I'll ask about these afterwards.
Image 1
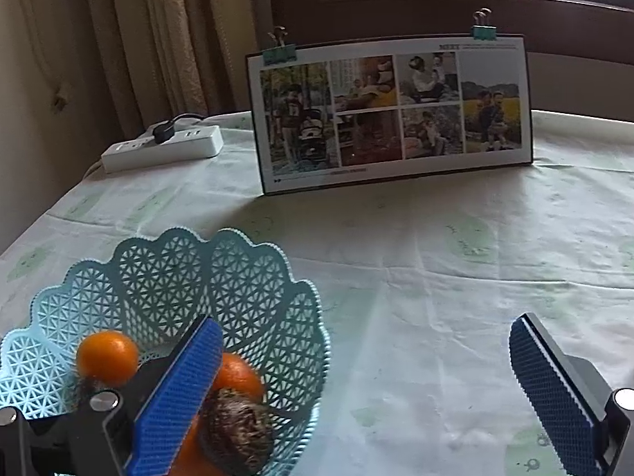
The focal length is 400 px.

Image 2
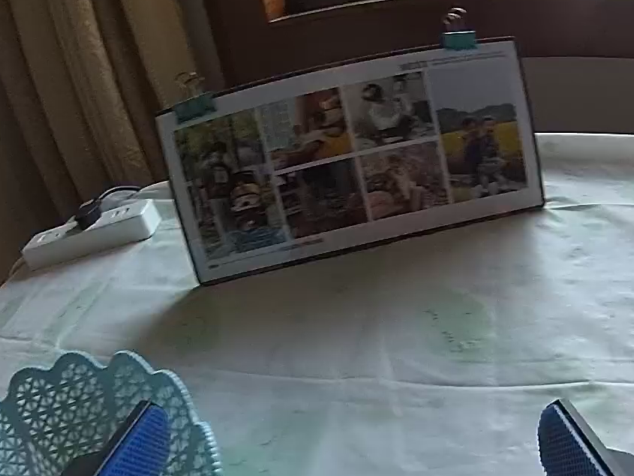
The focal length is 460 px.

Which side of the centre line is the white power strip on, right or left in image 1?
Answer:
left
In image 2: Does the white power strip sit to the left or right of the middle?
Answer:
left
